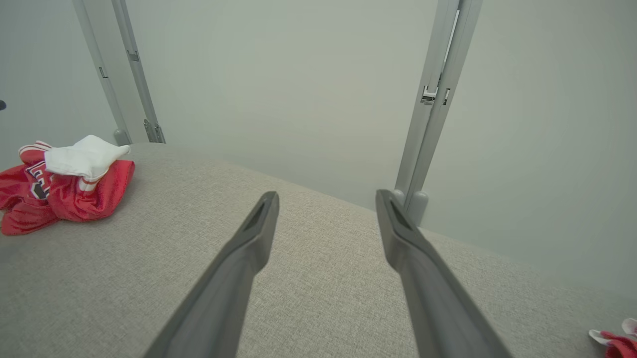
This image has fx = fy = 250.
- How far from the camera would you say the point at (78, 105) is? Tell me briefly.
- From where the picture was taken, the point at (78, 105) is about 73.0 cm away.
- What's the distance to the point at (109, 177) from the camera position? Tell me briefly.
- The z-distance from the camera to the point at (109, 177) is 31.3 cm.
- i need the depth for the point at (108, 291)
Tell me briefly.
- The camera sees the point at (108, 291) at a depth of 22.2 cm.
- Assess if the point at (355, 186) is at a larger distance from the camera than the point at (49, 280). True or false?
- True.
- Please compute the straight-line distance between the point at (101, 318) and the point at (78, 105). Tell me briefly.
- The real-world distance between the point at (101, 318) and the point at (78, 105) is approximately 84.4 cm.
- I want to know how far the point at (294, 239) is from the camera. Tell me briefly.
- The point at (294, 239) has a depth from the camera of 29.1 cm.
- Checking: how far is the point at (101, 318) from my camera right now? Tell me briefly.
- The z-distance from the camera to the point at (101, 318) is 20.0 cm.
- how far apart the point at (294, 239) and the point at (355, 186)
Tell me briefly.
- The distance from the point at (294, 239) to the point at (355, 186) is 40.7 cm.
